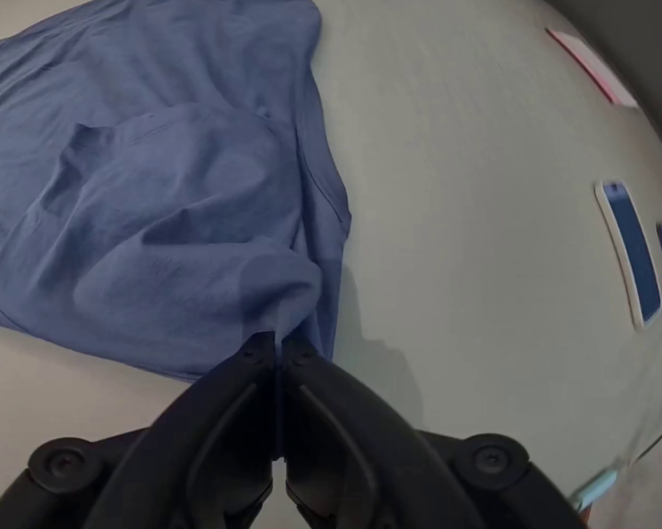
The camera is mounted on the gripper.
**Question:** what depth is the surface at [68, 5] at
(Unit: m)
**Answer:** ~0.262 m

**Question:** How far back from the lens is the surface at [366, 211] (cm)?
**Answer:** ~19.8 cm

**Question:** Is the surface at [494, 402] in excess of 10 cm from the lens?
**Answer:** Yes

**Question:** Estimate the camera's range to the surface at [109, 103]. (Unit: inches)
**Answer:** ~7.4 in

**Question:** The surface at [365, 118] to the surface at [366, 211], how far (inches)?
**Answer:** ~3.4 in

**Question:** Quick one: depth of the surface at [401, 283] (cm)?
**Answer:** ~18.6 cm

